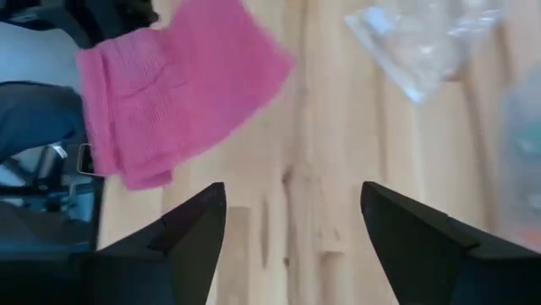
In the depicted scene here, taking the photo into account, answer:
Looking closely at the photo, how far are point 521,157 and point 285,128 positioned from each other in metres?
0.289

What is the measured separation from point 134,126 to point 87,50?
70mm

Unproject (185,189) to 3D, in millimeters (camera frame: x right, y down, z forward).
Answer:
(-122, 56, 399)

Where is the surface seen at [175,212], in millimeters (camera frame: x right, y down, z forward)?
(-27, 17, 78)

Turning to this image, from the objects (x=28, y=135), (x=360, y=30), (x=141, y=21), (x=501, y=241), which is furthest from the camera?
(x=28, y=135)

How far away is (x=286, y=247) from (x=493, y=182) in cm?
27.1

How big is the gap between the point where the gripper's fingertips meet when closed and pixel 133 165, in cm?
15.5

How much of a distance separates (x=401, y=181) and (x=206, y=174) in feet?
0.871

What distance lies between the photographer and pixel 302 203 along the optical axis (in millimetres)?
368

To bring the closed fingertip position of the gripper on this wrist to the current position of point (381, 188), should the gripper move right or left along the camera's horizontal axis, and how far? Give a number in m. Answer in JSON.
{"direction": "right", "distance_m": 0.030}

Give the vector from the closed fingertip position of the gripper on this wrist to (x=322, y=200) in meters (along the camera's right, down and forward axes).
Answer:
(0.060, 0.047, 0.256)

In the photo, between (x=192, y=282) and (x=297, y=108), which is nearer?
(x=192, y=282)

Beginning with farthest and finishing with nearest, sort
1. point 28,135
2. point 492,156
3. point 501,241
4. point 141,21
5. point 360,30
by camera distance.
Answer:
1. point 28,135
2. point 360,30
3. point 492,156
4. point 141,21
5. point 501,241

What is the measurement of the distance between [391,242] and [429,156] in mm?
319

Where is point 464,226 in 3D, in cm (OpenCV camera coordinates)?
(5.1, 2.0, 7.0)

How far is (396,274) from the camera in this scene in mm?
83

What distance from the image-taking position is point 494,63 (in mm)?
361

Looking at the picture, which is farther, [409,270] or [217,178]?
[217,178]

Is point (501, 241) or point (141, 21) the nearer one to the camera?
point (501, 241)

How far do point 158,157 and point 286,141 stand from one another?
0.683ft

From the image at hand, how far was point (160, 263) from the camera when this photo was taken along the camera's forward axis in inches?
2.14

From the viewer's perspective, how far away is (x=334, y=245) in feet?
1.157

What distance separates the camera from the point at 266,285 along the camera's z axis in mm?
357

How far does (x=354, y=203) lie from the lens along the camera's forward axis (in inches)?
14.08

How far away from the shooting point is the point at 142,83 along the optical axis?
209 millimetres

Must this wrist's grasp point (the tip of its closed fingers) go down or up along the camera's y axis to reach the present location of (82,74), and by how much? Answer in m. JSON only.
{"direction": "up", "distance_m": 0.076}

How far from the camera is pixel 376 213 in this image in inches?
3.69
